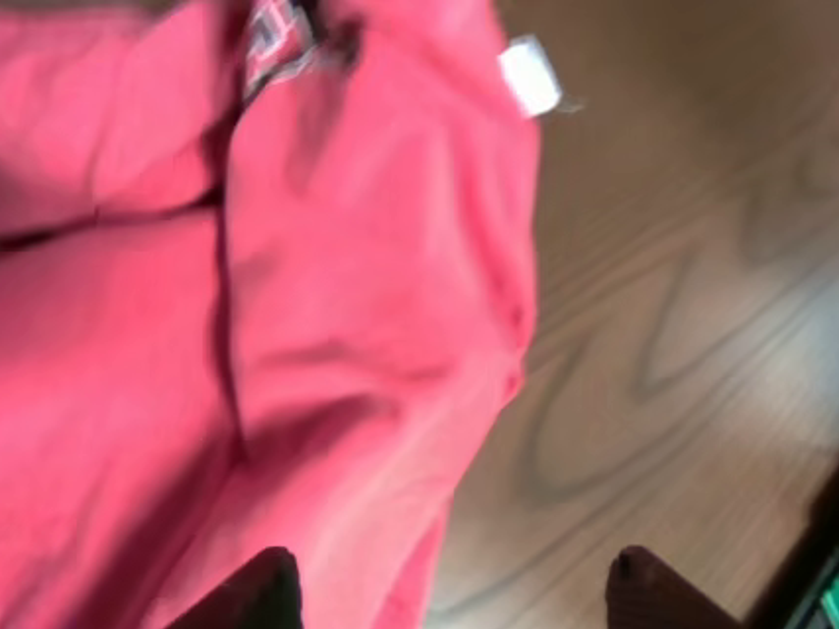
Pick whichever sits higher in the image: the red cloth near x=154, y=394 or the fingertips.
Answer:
the red cloth near x=154, y=394
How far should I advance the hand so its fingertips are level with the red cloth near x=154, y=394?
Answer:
approximately 15.0 centimetres
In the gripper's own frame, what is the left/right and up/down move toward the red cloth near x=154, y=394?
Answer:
left 12.2 centimetres; down 5.4 centimetres
